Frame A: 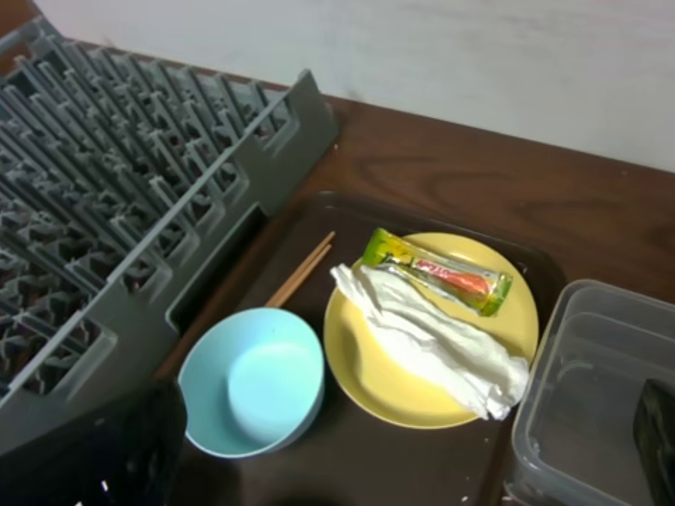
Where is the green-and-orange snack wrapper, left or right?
right

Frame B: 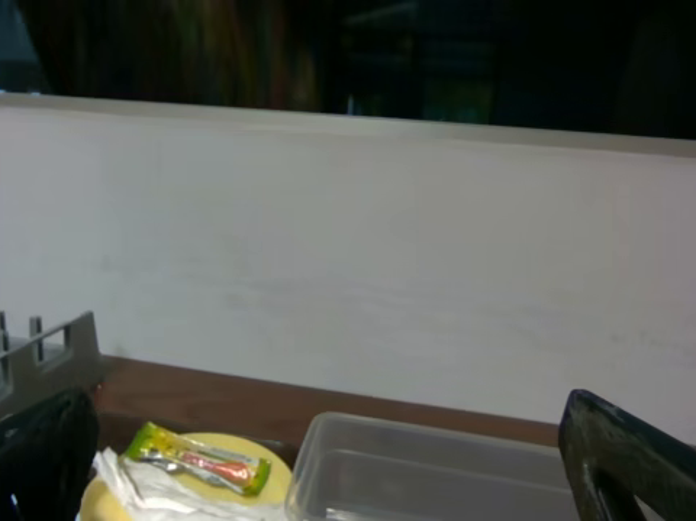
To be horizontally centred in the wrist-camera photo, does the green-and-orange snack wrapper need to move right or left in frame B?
right

